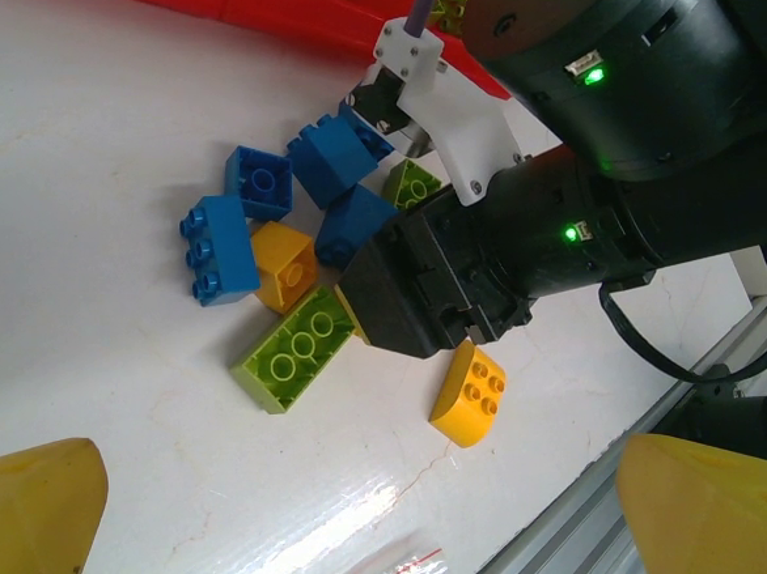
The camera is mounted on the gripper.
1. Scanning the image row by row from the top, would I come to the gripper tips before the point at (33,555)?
Yes.
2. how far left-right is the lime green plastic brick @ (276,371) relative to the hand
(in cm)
Estimate: 4.0cm left.
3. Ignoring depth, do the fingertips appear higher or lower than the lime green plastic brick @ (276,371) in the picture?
In the picture, the fingertips appear lower than the lime green plastic brick @ (276,371).
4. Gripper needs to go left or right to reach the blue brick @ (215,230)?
I'd say left.
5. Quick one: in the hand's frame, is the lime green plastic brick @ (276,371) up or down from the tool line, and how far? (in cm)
Shift 8.3cm down.
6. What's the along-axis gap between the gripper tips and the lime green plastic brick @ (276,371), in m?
0.139m ahead.
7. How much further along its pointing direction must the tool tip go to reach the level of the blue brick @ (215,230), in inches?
The blue brick @ (215,230) is 6.1in ahead.
